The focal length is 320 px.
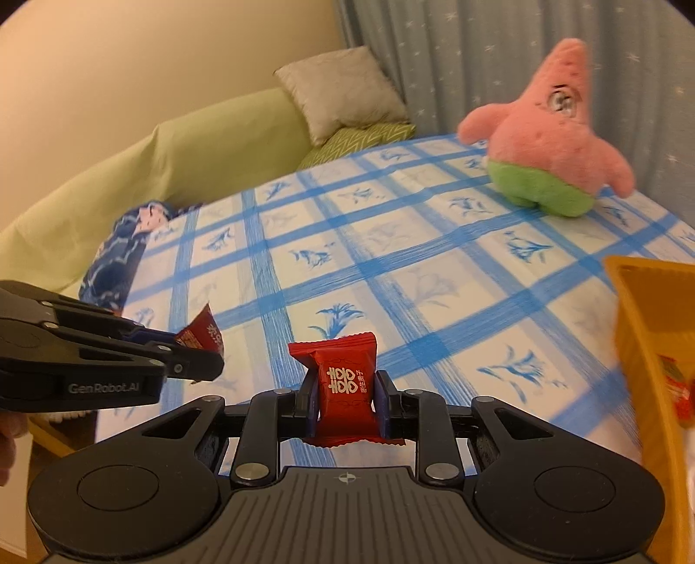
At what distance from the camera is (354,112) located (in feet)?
3.533

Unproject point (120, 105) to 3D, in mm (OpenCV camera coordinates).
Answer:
(-1033, -892, 1008)

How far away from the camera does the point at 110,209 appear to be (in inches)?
42.05

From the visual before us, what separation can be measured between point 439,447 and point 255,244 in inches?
15.48

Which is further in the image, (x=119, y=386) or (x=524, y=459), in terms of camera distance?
(x=119, y=386)

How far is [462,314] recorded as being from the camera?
273 mm

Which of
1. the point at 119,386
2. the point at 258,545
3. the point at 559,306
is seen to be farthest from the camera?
the point at 559,306

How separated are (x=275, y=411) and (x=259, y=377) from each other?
0.188 metres

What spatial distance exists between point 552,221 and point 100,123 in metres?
1.713

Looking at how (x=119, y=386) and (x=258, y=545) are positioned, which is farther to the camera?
(x=119, y=386)

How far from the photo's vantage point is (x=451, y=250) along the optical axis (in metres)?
0.339

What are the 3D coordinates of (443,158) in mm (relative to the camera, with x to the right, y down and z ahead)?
(178, -261, 538)

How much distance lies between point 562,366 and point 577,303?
79mm

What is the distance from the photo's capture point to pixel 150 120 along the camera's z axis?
1110mm

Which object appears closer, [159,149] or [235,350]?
[235,350]

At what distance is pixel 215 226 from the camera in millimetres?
483

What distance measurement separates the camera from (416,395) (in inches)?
3.76

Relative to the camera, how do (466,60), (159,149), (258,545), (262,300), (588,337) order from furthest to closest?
1. (159,149)
2. (466,60)
3. (262,300)
4. (588,337)
5. (258,545)

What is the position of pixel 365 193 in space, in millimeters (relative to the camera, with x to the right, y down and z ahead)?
(28, -162, 474)

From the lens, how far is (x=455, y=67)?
765mm

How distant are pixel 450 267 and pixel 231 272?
0.254 metres

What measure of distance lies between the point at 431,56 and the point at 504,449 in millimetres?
1228

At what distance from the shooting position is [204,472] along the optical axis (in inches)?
2.10
